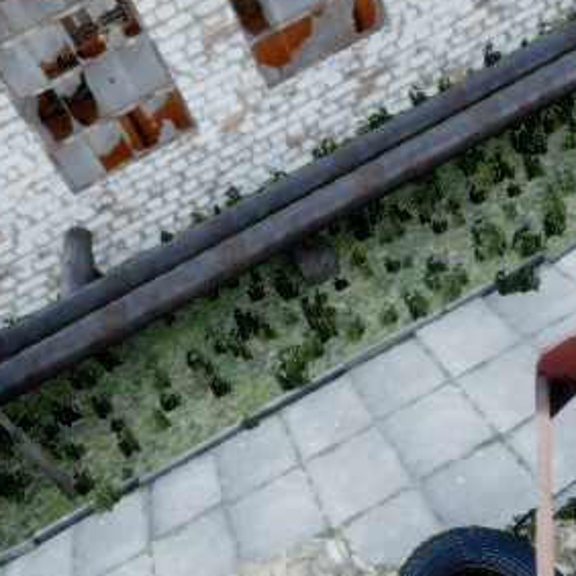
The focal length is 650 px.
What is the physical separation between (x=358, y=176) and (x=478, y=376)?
12.2 feet

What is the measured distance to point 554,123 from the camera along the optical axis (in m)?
11.2

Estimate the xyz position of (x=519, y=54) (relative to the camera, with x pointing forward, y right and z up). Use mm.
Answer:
(10912, 3865, 3928)

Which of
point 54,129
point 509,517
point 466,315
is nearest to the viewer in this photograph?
point 509,517

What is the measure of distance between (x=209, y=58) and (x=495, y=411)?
8819 mm

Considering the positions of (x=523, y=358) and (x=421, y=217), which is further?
(x=421, y=217)

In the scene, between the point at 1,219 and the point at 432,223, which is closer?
the point at 432,223

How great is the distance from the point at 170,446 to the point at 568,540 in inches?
199

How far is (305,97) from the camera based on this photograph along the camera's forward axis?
13.5 metres

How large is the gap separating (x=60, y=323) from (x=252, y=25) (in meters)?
9.18

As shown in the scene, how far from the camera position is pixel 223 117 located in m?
13.2

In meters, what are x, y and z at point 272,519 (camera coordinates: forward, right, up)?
(7.25, -0.18, -2.52)

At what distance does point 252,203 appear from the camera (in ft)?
35.1

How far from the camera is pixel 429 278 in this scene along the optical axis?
938 cm

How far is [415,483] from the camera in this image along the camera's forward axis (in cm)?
688

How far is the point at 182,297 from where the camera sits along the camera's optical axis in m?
9.80

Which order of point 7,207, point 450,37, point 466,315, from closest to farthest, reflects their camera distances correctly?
1. point 466,315
2. point 7,207
3. point 450,37

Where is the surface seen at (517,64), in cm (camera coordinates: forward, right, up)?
(1083, 380, 373)

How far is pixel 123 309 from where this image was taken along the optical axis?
383 inches

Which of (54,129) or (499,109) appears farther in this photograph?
(54,129)

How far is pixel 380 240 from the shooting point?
10463 millimetres

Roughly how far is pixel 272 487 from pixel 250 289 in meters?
4.23

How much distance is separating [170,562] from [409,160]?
6403 mm
